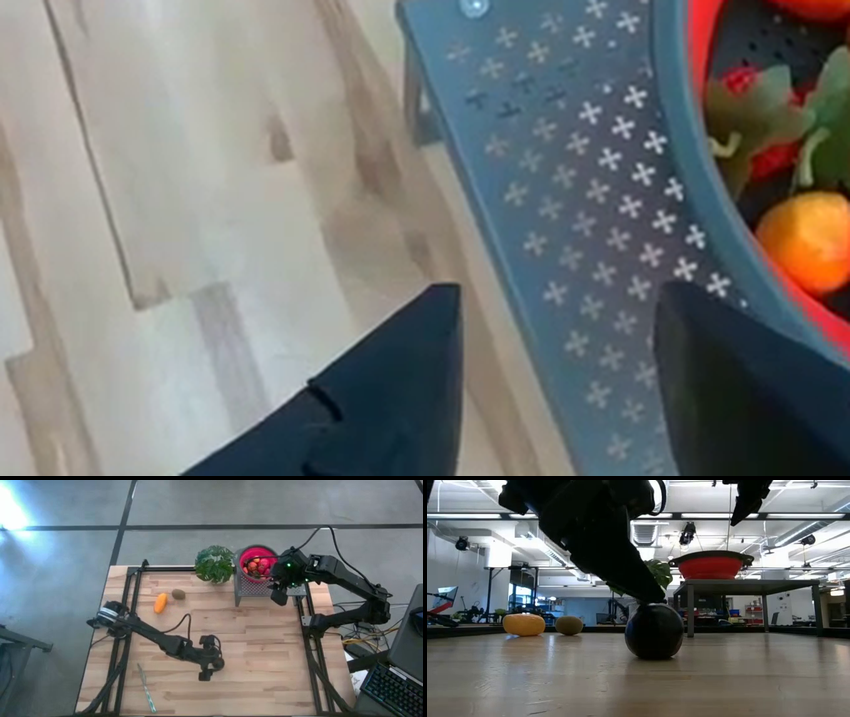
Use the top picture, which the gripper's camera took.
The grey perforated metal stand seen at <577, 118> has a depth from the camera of 25.4 centimeters.
